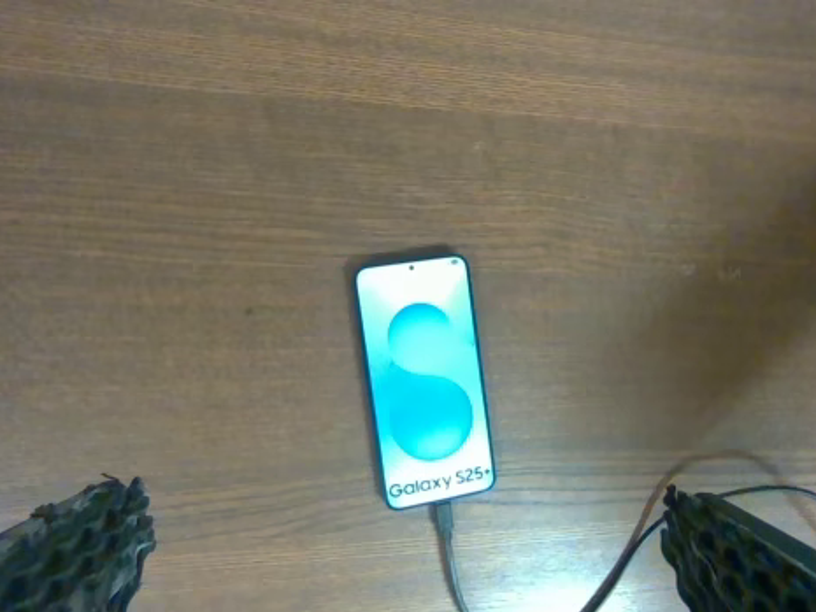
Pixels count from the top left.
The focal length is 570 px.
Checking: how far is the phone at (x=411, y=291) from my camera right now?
36.3 centimetres
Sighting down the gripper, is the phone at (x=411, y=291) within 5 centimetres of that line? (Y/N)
N
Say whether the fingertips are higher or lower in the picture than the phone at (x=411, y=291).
lower
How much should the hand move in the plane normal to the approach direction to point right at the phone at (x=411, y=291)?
0.4 centimetres to the left / 7.3 centimetres down
